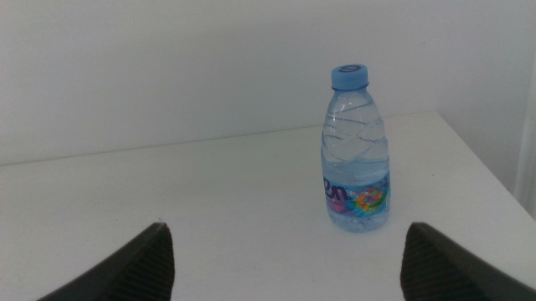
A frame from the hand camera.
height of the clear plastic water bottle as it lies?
16.3 centimetres
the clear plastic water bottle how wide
5.8 centimetres
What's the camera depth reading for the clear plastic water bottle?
33.4 centimetres
